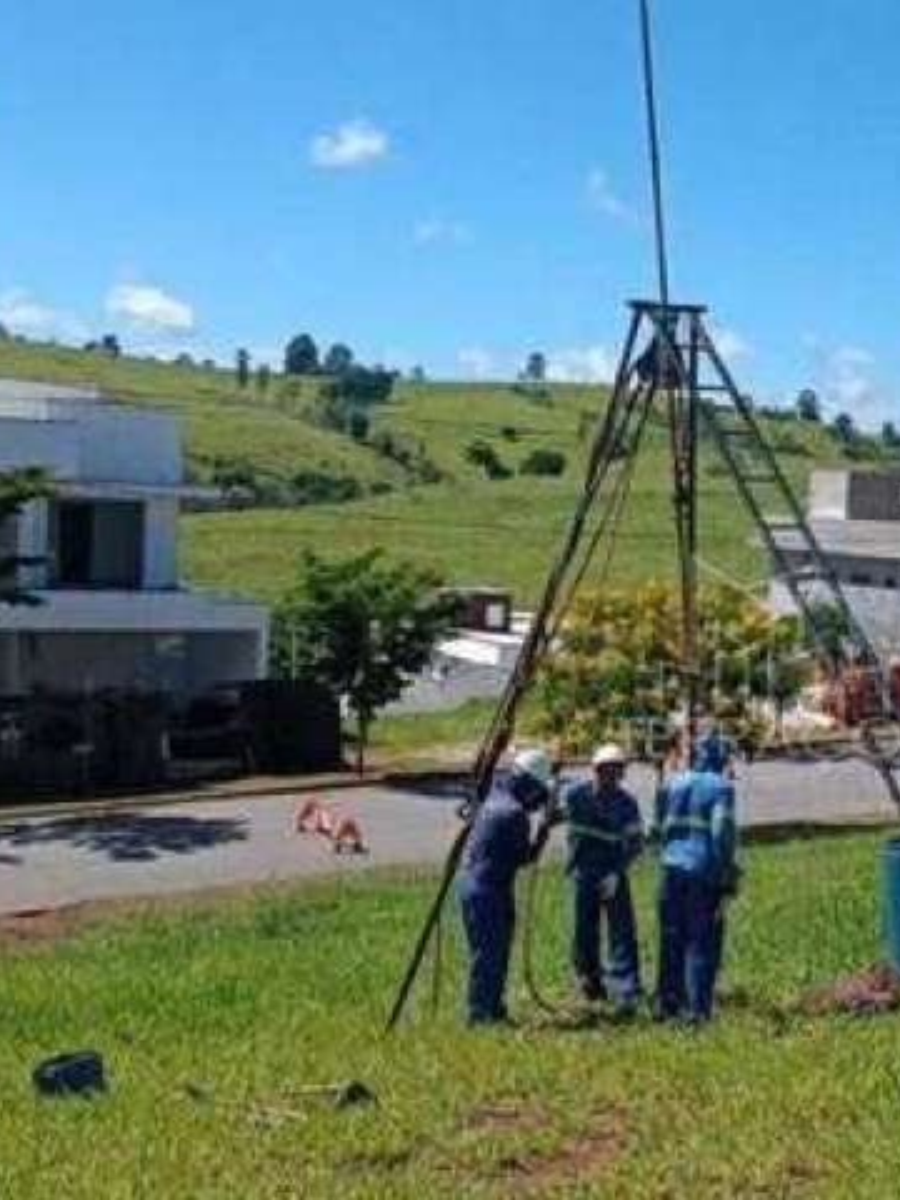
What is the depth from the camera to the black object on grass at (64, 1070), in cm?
1132.0
